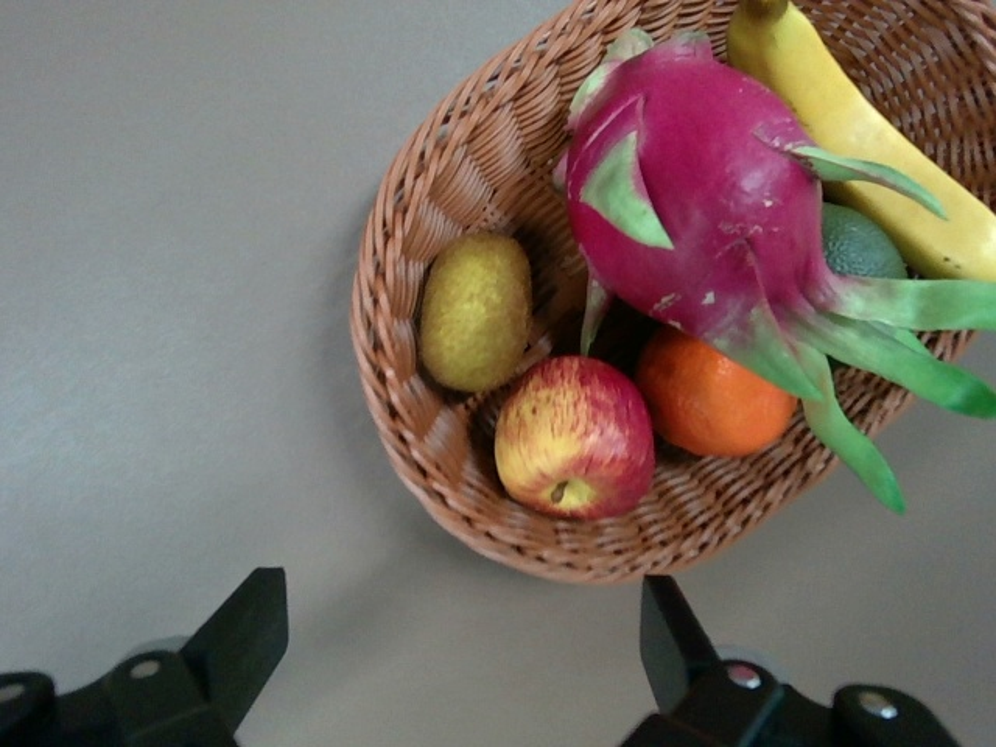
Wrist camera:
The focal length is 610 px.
farther from camera (the yellow banana vs the red apple):
the yellow banana
the red apple grip opening:
6.8 cm
dist the yellow banana at (870, 139) to the red apple at (573, 438):
20.6 cm
